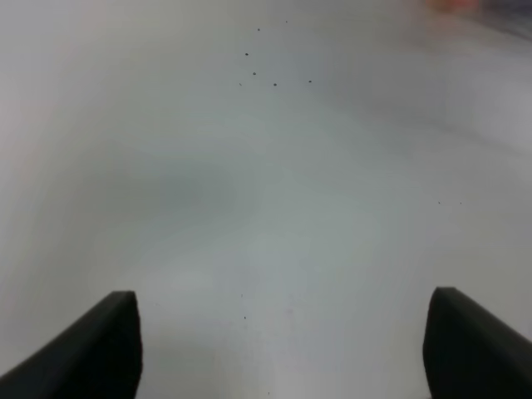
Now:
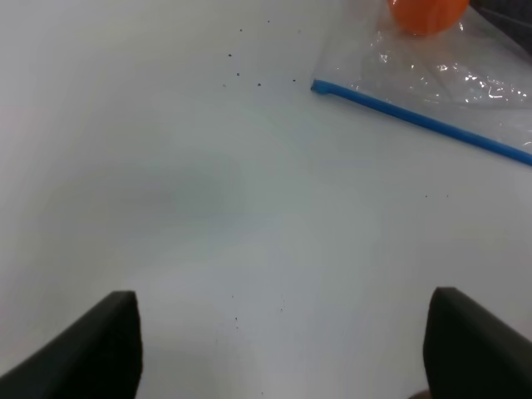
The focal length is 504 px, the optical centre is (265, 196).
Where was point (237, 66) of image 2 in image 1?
[250, 63]
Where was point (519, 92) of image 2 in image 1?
out of view
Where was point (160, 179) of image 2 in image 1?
[170, 176]
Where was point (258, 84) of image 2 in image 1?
[274, 84]
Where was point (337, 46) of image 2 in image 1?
[352, 44]
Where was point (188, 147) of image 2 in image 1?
[198, 144]
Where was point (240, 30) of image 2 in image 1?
[254, 26]
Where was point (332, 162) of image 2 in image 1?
[345, 163]
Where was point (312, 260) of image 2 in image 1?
[321, 262]
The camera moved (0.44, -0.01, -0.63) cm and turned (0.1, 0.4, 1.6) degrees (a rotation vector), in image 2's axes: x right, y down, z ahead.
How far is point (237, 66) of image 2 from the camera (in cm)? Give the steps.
In image 1: (250, 63)
Lens distortion: small
Without the rotation = (250, 63) rotated by (-0.1, -0.4, -1.6) degrees = (243, 64)
Shift in x = 243 - 237 = 6 px, too small to triangulate
Depth by eye: about 36.4 cm
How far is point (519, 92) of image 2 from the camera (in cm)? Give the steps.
In image 1: out of view, so can't triangulate
Depth by eye: about 40.3 cm
